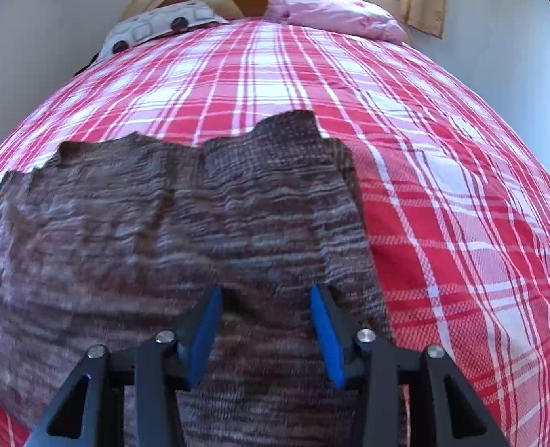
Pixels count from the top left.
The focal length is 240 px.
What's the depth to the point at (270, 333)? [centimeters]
10.6 cm
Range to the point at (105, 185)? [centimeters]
15.6 cm
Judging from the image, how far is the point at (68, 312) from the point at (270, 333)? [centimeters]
12.0 cm
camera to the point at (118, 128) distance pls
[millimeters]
235 mm
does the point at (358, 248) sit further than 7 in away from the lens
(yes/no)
no
